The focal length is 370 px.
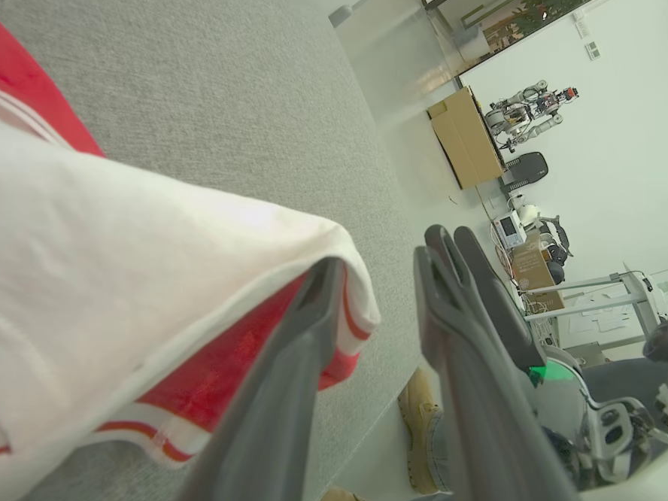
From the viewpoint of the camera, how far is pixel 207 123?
209mm

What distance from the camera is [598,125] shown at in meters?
2.873

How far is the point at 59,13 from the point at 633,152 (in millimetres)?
3773

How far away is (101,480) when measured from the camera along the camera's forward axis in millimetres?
129

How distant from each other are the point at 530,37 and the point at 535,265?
209.5cm

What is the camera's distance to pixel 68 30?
0.158 meters

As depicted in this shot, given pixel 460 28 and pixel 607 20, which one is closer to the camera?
pixel 607 20

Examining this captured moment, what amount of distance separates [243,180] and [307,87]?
5.92 inches

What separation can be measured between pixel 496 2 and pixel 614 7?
3.696 ft

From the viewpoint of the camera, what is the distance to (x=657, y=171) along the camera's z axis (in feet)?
8.978

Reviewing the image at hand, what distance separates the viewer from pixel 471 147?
2.237m

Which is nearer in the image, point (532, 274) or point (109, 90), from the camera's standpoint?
point (109, 90)

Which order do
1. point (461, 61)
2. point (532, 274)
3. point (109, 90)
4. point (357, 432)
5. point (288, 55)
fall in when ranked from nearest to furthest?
1. point (109, 90)
2. point (357, 432)
3. point (288, 55)
4. point (532, 274)
5. point (461, 61)

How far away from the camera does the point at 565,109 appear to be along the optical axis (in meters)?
2.974

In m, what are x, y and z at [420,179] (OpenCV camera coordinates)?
(0.446, -0.370, 1.861)

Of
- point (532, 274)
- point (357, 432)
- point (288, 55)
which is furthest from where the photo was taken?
point (532, 274)

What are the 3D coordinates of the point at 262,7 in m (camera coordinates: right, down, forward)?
(-0.061, -0.207, 0.308)

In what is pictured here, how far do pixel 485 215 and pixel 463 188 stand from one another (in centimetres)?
59.2

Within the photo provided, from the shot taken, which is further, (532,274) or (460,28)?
(460,28)

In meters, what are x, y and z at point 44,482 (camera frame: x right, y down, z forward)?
(-0.090, 0.072, 0.118)

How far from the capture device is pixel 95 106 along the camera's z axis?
15.9cm

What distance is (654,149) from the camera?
2717 mm

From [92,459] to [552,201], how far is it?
3.684m
